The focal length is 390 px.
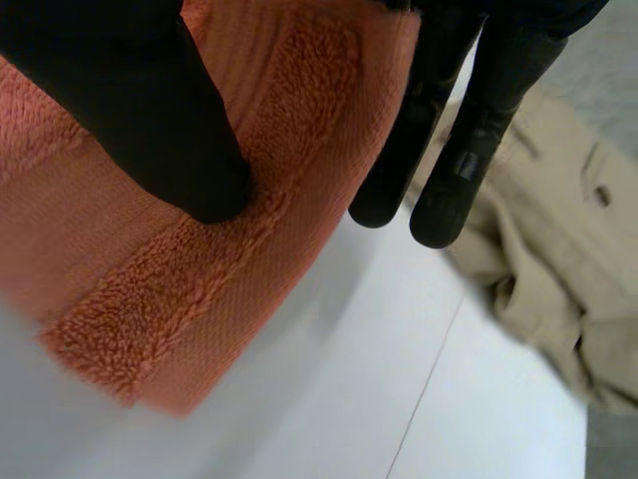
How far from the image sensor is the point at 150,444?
0.12 m

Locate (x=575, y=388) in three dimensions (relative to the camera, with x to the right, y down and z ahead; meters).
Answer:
(0.171, 0.100, 0.256)

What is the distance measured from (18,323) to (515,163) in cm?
24.0

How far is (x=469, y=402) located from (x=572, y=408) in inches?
4.08

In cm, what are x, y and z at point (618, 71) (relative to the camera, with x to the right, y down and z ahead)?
(38.7, -21.0, 49.7)

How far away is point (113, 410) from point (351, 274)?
4.55 inches

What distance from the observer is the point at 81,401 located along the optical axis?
0.378 feet

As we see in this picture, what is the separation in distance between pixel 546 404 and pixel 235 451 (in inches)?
7.97

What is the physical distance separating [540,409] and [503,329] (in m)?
0.05

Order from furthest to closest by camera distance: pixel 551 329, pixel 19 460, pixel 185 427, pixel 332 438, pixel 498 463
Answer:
pixel 551 329
pixel 498 463
pixel 332 438
pixel 185 427
pixel 19 460

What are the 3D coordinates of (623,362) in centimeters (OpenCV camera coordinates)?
(17.9, 7.3, 22.6)

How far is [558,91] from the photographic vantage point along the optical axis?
0.54 meters

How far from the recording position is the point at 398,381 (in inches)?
7.26

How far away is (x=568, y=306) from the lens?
0.753ft

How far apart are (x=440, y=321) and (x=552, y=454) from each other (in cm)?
10.6

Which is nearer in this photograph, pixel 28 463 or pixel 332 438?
pixel 28 463

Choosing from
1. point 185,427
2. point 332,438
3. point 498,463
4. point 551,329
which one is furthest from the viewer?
point 551,329

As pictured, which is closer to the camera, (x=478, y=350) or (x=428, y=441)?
(x=428, y=441)

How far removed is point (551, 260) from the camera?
8.76 inches

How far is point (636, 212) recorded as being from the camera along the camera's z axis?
0.32 m

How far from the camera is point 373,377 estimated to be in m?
0.18

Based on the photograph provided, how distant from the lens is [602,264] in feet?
0.71

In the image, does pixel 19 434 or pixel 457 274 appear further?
pixel 457 274
